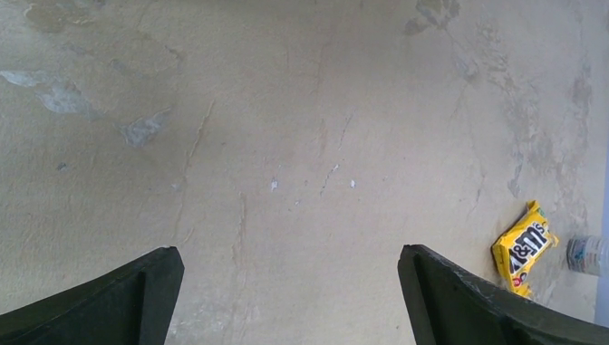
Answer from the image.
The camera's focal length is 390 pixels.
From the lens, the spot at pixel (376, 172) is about 31.4 centimeters away.
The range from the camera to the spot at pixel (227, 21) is 23.4 centimeters.
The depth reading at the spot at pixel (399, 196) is 33.1 centimeters.
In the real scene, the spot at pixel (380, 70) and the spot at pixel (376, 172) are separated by 8.2 centimeters, point to point.
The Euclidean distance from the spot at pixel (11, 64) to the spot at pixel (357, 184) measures 22.0 centimeters.
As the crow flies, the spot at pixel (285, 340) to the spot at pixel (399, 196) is 15.0 centimeters.
